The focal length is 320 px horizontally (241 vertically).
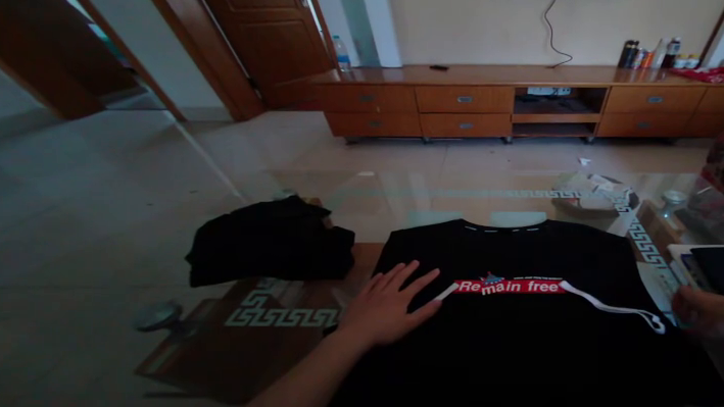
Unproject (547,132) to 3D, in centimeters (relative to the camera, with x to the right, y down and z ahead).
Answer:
(92.2, -49.9, 143.9)

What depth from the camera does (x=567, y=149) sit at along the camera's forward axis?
135.9 centimetres

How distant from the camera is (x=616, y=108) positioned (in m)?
1.137

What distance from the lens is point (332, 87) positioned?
1679 millimetres

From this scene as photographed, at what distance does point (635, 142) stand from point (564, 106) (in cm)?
46.6

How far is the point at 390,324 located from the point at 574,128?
155.7 centimetres

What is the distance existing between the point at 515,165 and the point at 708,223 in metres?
0.837

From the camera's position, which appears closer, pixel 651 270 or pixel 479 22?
pixel 651 270

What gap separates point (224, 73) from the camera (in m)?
2.079

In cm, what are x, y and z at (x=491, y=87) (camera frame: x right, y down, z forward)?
(55.5, -70.6, 133.1)

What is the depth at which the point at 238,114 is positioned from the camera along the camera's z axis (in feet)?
7.302

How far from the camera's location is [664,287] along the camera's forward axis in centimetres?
36.9

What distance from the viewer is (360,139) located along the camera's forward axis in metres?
1.844

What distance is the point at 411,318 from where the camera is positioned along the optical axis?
45.1 centimetres

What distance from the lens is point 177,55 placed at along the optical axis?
2052 millimetres

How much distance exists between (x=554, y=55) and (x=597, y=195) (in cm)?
116.8

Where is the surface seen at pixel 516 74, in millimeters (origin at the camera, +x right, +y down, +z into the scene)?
(781, -932, 1522)

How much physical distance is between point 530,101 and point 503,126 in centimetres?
30.6

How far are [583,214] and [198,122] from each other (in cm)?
236.2
